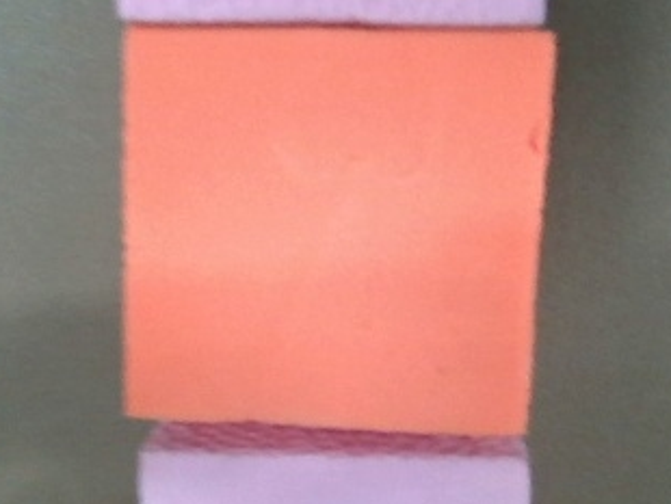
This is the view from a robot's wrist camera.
Measure the width of the orange block at 334,184 from the image. Give it in cm. Answer: roughly 6.0 cm
